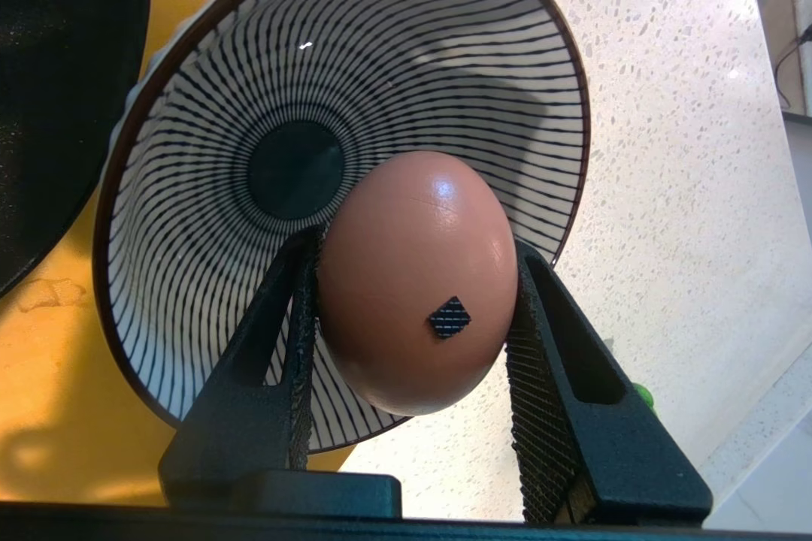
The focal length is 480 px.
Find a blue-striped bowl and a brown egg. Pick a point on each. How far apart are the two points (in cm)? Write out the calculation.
Blue-striped bowl: at (296, 89), depth ≈ 11.8 cm
Brown egg: at (419, 249), depth ≈ 9.1 cm
Difference across the image ≈ 4.9 cm
Depth difference = 11.8 − 9.1 = 2.7 cm
Total distance = √(difference across the image² + depth difference²) = √(4.9² + 2.7²) = 5.6 cm
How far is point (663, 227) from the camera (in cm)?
28.9
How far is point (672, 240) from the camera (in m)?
0.303
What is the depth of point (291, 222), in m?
0.143
